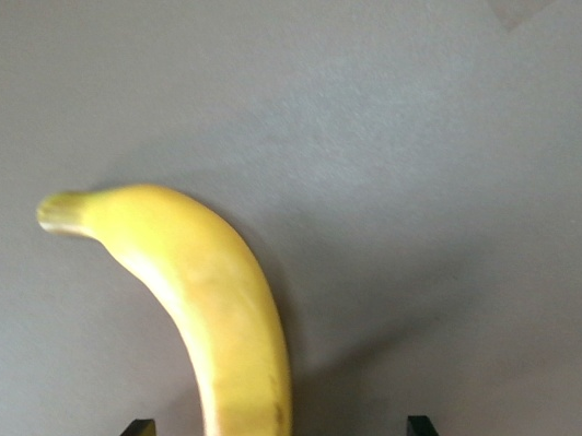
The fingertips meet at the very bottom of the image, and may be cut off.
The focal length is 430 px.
distance left right from fingers to the banana at column 196, row 264? Answer: Left by 32 mm
wrist view, fingers at the banana at column 196, row 264, up or down? Answer: Up
